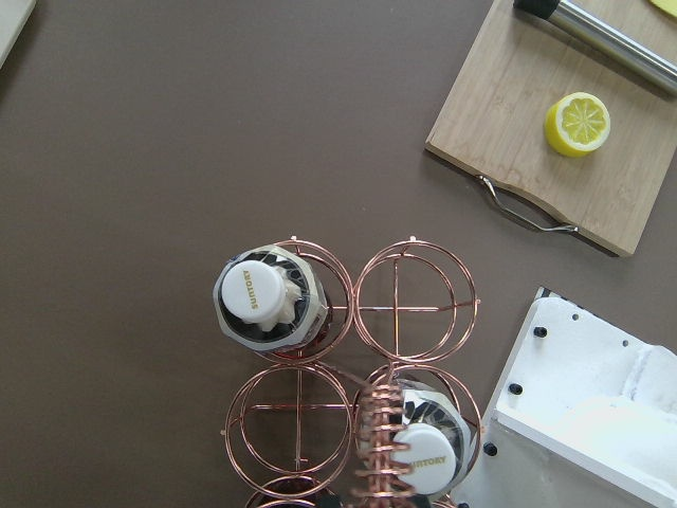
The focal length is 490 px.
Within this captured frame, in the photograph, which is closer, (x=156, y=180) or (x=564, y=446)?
(x=564, y=446)

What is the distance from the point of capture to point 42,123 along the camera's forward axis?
1.430 feet

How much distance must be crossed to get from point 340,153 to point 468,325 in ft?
0.680

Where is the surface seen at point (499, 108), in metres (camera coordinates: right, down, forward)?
(0.158, -0.146, 0.485)

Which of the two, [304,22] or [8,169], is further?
[304,22]

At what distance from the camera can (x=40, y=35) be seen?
17.38 inches

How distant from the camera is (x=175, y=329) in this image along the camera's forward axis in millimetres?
439

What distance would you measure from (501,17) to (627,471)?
42.2 cm

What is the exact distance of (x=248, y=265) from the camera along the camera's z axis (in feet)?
0.904

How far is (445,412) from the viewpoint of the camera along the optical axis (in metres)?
0.314

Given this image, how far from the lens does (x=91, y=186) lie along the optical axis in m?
0.438

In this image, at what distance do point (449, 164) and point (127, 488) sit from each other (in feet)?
1.368

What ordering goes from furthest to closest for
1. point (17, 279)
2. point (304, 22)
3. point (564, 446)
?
point (304, 22) > point (17, 279) > point (564, 446)

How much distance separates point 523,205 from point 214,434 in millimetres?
367

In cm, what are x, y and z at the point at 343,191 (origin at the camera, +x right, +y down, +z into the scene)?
(0.4, -6.3, 47.1)

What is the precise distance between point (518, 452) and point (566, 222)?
22.6cm

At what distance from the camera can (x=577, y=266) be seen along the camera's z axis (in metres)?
0.500

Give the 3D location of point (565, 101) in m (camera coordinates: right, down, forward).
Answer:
(0.218, -0.150, 0.473)

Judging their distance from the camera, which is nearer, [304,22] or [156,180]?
[156,180]

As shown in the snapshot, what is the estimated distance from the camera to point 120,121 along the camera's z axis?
44.6 cm

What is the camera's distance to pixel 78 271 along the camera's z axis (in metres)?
0.431

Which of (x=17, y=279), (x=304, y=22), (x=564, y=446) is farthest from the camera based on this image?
(x=304, y=22)

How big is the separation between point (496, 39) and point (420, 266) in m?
0.239
